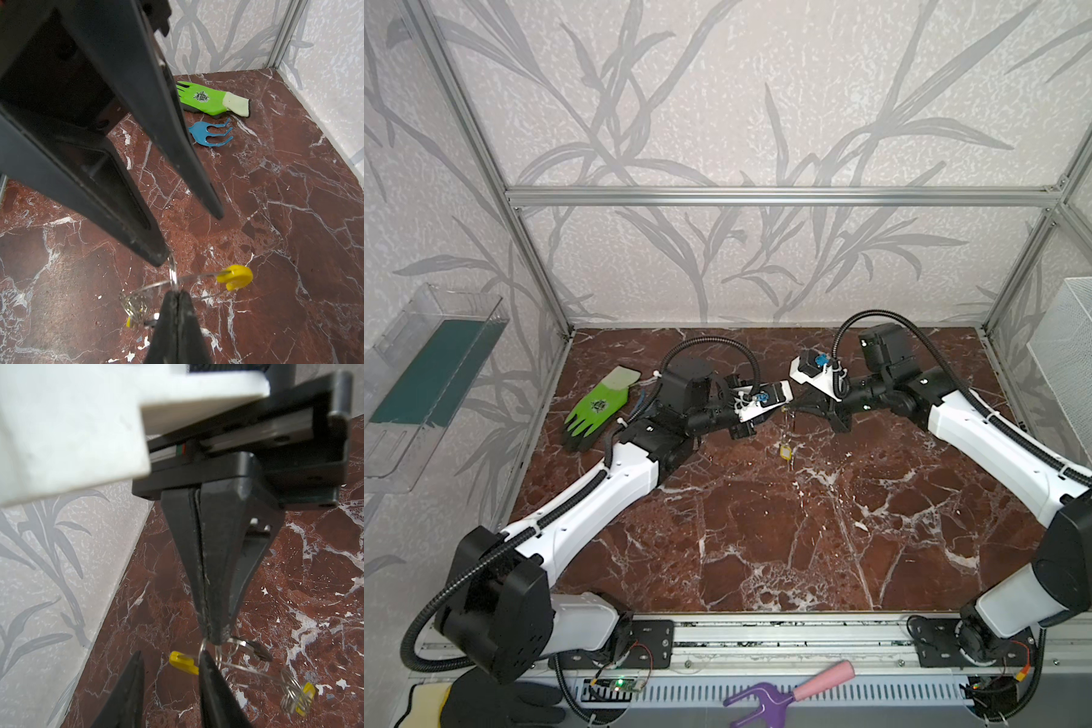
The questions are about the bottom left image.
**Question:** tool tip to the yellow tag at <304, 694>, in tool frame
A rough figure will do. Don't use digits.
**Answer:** six inches right, then seven inches down, then three inches forward

